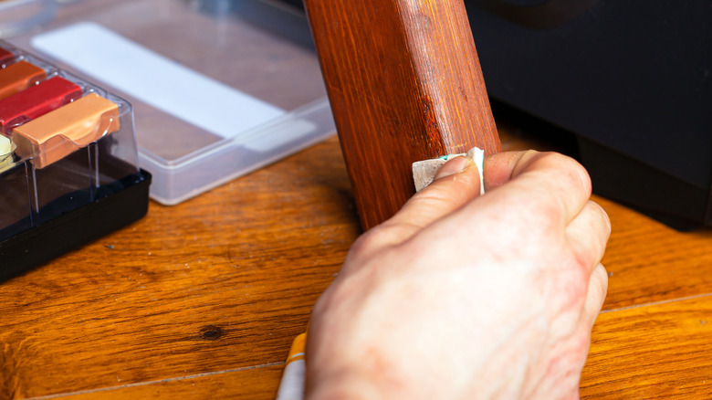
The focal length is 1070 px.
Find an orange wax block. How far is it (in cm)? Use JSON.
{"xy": [66, 130], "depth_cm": 32.3}
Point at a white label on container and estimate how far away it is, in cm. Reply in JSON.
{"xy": [155, 78], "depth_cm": 46.9}
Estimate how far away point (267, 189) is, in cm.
38.9
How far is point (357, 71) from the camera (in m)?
0.326
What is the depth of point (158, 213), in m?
0.370
